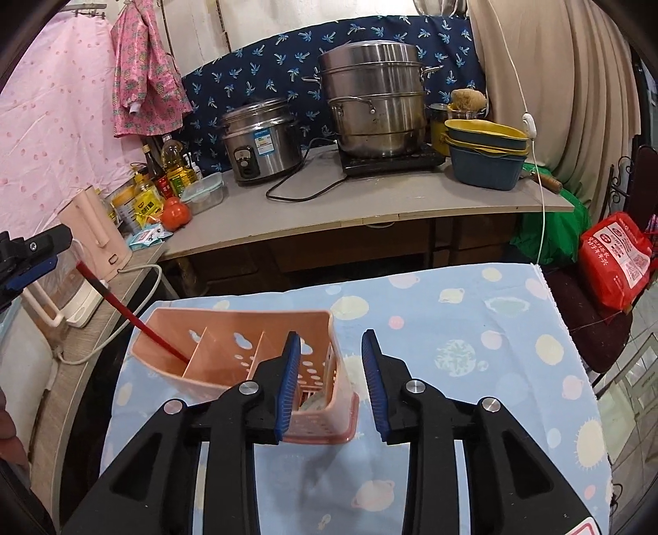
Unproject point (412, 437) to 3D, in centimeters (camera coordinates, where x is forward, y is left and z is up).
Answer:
(6.5, -2.5, -5.0)

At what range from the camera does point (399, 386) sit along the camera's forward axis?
0.080m

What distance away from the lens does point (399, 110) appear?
20.20 inches

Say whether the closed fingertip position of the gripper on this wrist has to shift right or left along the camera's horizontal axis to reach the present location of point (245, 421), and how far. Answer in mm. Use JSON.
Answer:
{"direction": "left", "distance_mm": 27}

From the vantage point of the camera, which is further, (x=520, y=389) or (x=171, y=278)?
(x=171, y=278)

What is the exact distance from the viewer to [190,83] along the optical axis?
698 mm

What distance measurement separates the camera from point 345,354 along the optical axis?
0.975 ft

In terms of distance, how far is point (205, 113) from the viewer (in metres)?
0.811

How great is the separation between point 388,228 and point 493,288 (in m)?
0.334

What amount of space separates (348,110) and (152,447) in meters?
0.675

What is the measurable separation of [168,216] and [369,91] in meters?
0.633

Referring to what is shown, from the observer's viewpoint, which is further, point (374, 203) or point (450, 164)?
point (450, 164)

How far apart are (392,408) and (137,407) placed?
41.7 centimetres

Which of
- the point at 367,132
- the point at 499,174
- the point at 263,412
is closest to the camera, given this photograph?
the point at 263,412

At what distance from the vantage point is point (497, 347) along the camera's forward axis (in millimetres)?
254

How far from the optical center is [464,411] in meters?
0.068

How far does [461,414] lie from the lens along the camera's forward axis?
0.219 feet

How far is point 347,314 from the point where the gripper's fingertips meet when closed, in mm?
218

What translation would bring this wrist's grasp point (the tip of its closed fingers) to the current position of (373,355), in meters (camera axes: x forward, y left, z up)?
(-0.029, -0.016, 0.004)

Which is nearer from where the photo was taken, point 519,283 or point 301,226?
point 519,283

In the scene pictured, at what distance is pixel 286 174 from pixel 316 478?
78.7 centimetres

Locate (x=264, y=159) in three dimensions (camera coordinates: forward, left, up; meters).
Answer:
(0.689, 0.199, 0.350)

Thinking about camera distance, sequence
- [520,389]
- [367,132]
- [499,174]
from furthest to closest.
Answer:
[367,132], [499,174], [520,389]

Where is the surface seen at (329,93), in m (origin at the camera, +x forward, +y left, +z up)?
(0.541, 0.004, 0.478)

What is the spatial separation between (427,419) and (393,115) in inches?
25.43

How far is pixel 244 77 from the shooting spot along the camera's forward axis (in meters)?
0.714

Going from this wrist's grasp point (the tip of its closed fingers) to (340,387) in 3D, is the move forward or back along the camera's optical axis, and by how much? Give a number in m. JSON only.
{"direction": "forward", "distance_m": 0.045}
